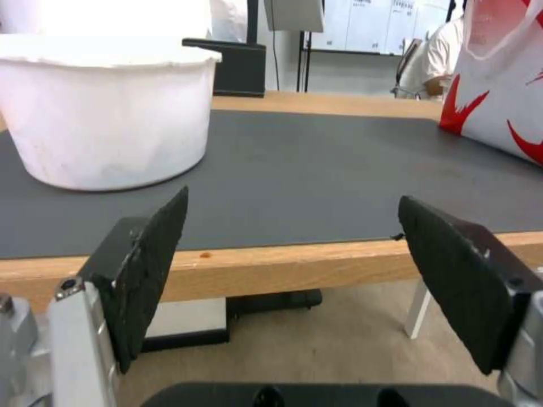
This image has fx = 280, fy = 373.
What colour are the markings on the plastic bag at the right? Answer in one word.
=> Red
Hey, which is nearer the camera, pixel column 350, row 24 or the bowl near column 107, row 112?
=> The bowl near column 107, row 112.
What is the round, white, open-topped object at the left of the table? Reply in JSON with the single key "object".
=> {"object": "plastic tub"}
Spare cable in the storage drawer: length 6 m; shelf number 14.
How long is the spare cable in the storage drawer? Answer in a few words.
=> 6 m
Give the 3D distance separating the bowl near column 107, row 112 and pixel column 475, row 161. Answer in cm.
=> About 51.8 centimeters.
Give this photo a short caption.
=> Robot gripper facing a table
